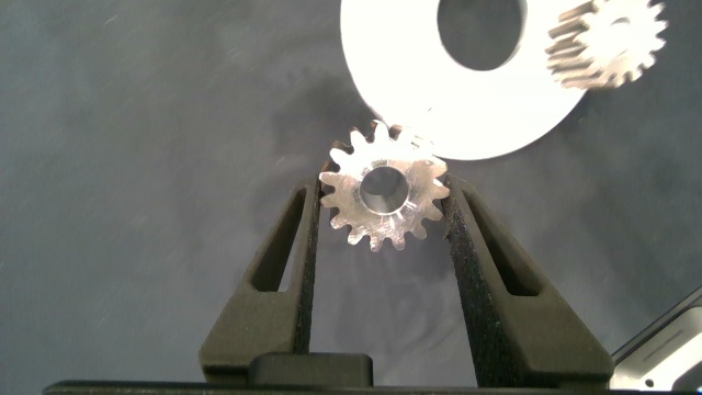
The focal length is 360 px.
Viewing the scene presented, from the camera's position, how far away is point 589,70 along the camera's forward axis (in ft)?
0.515

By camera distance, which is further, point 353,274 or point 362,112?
point 353,274

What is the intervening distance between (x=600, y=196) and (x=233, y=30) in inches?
9.08

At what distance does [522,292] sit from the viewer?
3.23 inches

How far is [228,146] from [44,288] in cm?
13.0

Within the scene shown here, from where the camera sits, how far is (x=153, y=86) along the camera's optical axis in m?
0.176

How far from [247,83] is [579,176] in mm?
198

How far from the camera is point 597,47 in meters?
0.153

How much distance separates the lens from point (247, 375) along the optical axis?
0.209 feet

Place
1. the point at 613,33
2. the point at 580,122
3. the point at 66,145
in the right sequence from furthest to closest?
the point at 580,122 > the point at 66,145 > the point at 613,33

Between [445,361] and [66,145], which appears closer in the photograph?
[66,145]

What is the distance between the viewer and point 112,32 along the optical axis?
0.169m

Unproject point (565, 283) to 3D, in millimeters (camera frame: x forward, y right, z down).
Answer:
(229, 139, 56)

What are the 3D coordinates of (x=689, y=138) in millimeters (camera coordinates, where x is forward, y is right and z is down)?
(213, 205, -35)

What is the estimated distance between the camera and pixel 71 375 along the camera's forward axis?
0.208 m

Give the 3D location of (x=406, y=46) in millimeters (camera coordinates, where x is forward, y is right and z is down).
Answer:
(177, 28, -75)

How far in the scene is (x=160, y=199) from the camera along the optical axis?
0.189 meters

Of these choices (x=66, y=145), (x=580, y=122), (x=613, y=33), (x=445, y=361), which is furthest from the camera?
(x=445, y=361)

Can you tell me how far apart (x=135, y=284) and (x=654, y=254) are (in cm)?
32.1

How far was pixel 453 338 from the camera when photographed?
0.753ft

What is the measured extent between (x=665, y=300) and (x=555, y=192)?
11.9 cm

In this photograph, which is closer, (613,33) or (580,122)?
(613,33)

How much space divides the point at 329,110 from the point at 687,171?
0.223m
